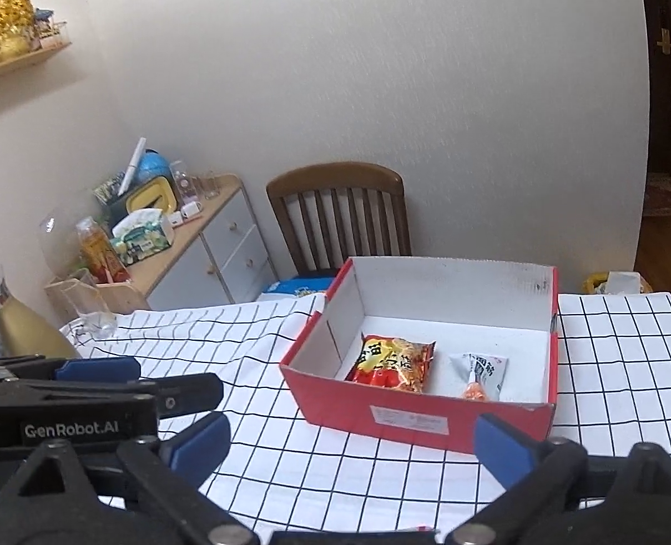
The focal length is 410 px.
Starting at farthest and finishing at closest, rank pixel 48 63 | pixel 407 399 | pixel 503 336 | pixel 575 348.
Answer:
pixel 48 63
pixel 503 336
pixel 575 348
pixel 407 399

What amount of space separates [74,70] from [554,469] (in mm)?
1444

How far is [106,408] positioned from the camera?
131mm

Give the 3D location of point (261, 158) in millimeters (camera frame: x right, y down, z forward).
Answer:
(-234, -364, 1266)

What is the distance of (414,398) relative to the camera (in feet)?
1.182

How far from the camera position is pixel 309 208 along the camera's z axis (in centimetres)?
132.8

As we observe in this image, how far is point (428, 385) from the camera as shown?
0.490 m

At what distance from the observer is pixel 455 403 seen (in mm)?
343

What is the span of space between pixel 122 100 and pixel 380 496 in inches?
55.64

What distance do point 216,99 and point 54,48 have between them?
546mm

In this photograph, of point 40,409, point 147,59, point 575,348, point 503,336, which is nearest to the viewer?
point 40,409

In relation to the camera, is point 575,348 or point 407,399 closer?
point 407,399

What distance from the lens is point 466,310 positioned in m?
0.545

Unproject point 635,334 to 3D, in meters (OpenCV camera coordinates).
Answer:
(0.413, 0.073, 0.456)

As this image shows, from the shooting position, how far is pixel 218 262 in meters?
1.150

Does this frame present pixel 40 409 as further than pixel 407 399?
No

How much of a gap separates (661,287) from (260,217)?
1817 mm

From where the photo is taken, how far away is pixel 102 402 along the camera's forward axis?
0.432 feet

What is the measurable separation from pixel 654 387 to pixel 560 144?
2.875 feet

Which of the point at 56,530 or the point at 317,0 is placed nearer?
the point at 56,530

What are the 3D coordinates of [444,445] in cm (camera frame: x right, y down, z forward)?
(11.7, 18.3, 40.3)

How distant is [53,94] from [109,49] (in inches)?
11.51

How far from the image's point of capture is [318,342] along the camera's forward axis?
0.496 m
